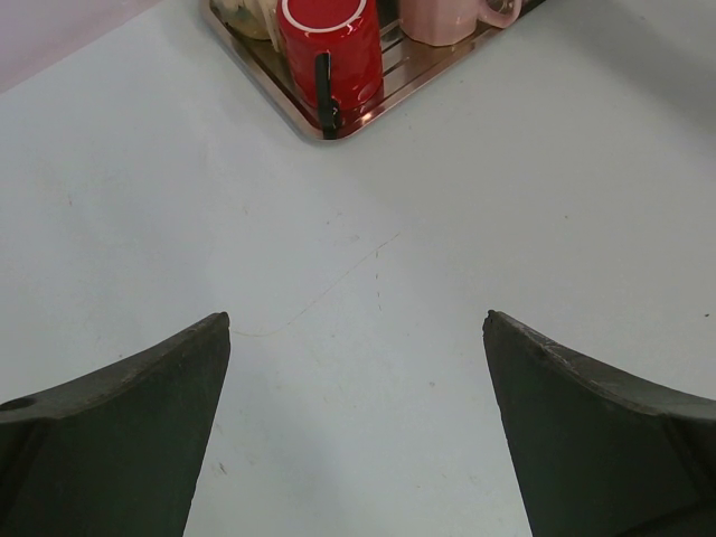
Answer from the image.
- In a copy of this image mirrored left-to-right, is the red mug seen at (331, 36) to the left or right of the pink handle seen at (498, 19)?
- Right.
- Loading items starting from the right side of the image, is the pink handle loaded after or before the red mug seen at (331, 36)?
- Before.
